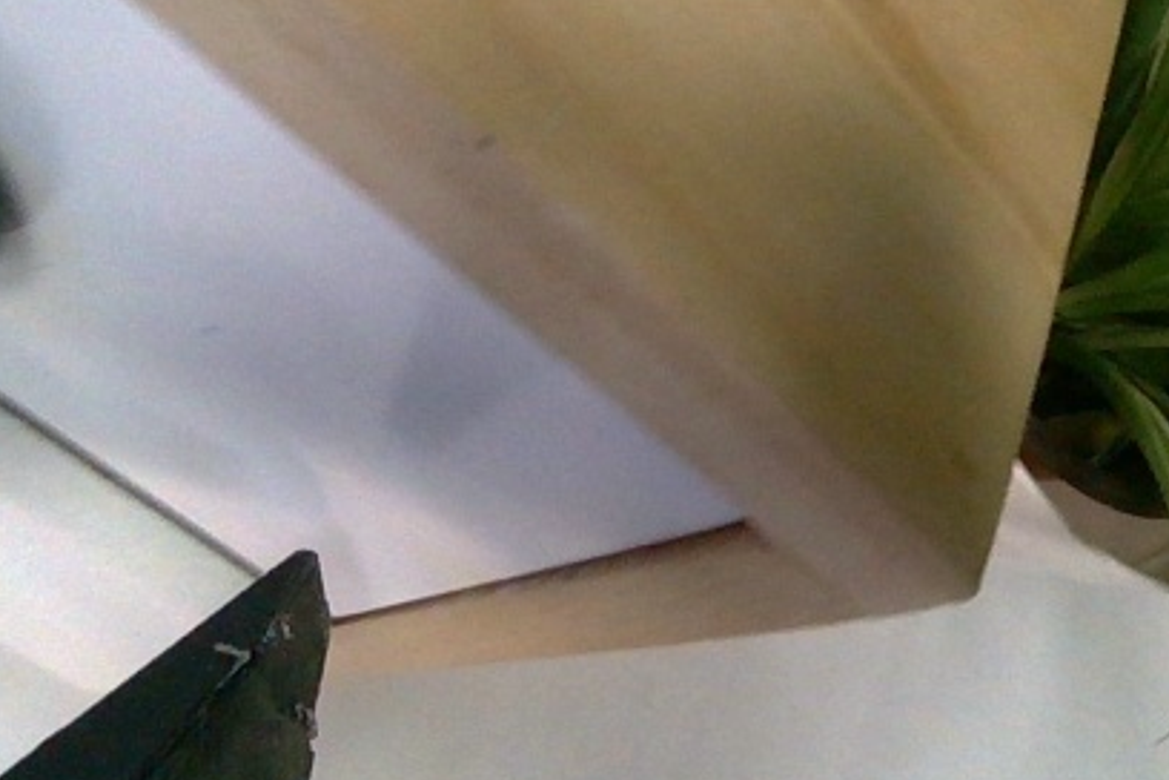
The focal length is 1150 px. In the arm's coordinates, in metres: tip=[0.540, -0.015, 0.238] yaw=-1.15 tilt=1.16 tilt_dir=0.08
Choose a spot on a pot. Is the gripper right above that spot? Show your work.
Pot: pixel (1113, 491)
Going straight down, the gripper lands at: (769, 585)
Offset right in the image: about 0.145 m
Offset up in the image: about 0.061 m
Image right, in the arm's axes = (cos(yaw), sin(yaw)) = (cos(-1.15), sin(-1.15)) = (0.408, -0.913)
Image up, in the arm's axes = (-sin(yaw), cos(yaw)) = (0.913, 0.408)
Move = offset right * image right + offset up * image up = 0.145 * (0.408, -0.913) + 0.061 * (0.913, 0.408) = (0.115, -0.107) m
Target = tip + move = (0.540, -0.015) + (0.115, -0.107) = (0.655, -0.122) m
Length of the move = sqrt(0.115^2 + (-0.107)^2) = 0.157 m
Lined up (within 0.02 m)? 0.157 >= 0.02, so no
